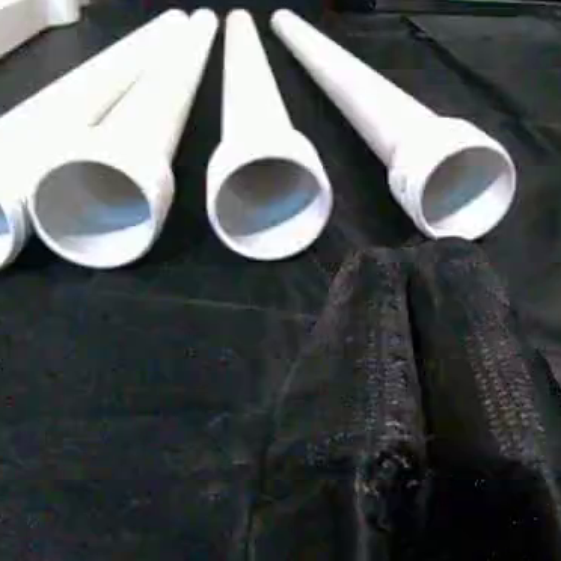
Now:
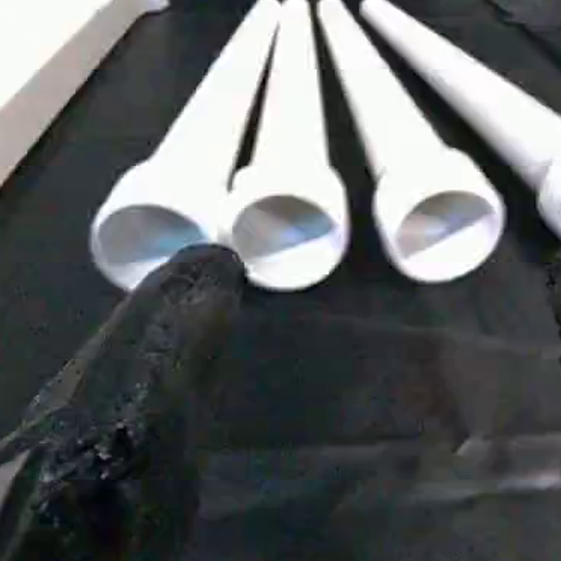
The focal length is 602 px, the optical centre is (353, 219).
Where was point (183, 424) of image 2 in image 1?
on the gripper
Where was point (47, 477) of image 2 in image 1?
on the gripper
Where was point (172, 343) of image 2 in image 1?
on the gripper
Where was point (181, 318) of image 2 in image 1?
on the gripper
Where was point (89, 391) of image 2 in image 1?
on the gripper
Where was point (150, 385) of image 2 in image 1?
on the gripper
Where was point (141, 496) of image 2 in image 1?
on the gripper
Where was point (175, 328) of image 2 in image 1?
on the gripper
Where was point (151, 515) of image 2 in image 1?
on the gripper
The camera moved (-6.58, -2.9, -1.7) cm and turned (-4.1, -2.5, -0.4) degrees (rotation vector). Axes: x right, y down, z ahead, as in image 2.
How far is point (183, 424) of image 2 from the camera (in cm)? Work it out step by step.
Match in image 1: it moves with the camera, so can't triangulate
Estimated depth: about 7.5 cm
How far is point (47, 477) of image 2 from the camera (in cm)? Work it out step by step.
Match in image 1: it moves with the camera, so can't triangulate
Estimated depth: about 5.7 cm
